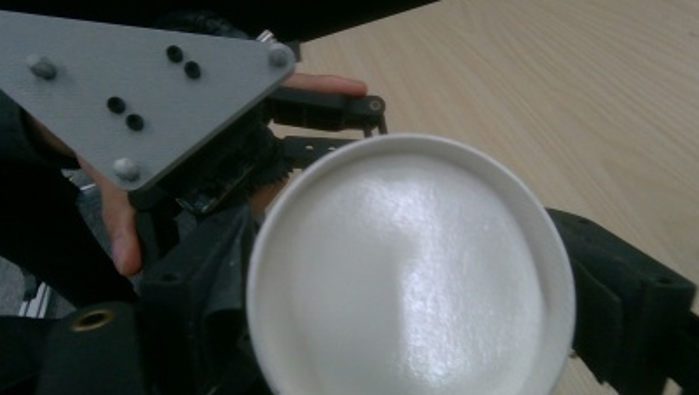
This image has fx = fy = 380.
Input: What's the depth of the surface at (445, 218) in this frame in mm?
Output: 81 mm.
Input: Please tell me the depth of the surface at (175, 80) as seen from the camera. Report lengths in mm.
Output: 105 mm.
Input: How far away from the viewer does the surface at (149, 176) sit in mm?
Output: 104 mm.
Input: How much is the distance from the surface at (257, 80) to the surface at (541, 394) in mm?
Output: 100 mm.
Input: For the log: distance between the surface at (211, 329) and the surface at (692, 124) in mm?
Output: 343 mm.
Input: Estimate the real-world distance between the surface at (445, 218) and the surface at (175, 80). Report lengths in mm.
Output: 81 mm.
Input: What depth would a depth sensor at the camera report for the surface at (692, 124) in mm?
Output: 265 mm.
